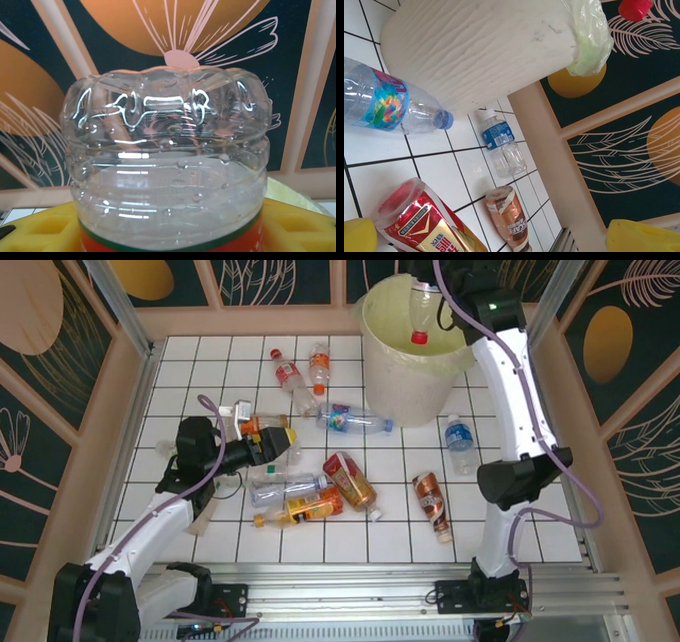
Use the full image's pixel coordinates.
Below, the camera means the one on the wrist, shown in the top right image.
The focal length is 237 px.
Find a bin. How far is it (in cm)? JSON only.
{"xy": [478, 54], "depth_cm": 31.4}
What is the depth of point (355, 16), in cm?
36.6
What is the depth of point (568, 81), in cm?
77.0
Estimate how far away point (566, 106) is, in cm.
77.9
